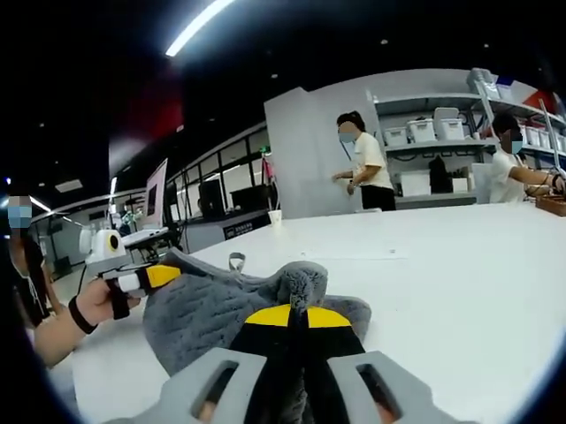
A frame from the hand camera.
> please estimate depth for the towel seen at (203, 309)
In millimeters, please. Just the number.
153
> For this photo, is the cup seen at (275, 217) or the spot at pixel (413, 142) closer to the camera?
cup seen at (275, 217)
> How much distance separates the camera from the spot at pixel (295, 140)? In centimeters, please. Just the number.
258.5
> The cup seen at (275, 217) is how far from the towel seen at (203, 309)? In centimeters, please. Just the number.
82.4
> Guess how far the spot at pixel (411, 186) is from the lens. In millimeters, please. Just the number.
1796
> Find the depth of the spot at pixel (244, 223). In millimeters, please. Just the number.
2420
